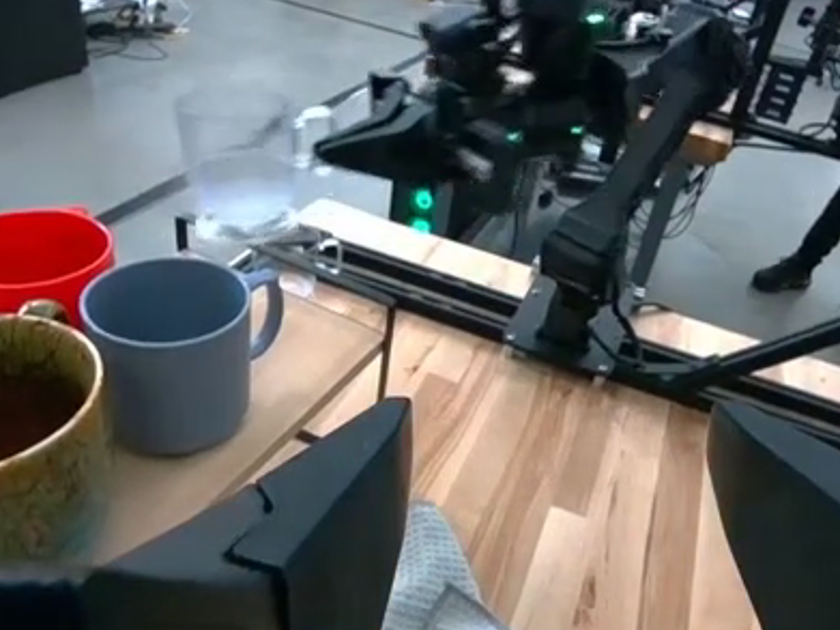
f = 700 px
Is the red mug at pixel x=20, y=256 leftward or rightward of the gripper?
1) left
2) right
1
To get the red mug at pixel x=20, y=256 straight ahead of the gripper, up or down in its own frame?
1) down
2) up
1
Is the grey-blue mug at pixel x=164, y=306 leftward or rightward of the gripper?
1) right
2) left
2
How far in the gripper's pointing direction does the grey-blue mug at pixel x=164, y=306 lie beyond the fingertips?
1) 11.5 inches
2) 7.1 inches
1
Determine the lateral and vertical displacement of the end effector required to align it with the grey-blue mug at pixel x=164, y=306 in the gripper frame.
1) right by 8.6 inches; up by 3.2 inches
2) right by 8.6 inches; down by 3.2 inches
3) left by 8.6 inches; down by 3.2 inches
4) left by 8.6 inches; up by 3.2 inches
3
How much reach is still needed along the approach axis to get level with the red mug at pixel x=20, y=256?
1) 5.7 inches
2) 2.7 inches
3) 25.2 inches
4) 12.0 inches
4
